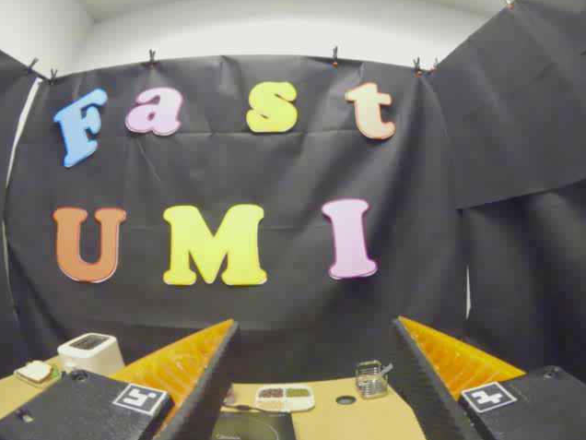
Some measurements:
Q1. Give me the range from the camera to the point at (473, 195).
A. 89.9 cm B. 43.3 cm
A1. A. 89.9 cm

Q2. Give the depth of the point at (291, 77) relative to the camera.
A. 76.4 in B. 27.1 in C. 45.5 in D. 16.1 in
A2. C. 45.5 in

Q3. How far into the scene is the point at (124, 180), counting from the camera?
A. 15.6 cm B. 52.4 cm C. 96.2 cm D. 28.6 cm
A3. C. 96.2 cm

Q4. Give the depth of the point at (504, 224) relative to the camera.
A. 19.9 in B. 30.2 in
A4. B. 30.2 in

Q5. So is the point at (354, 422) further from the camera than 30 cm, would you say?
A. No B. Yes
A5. B. Yes

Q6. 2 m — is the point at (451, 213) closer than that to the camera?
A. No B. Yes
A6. B. Yes

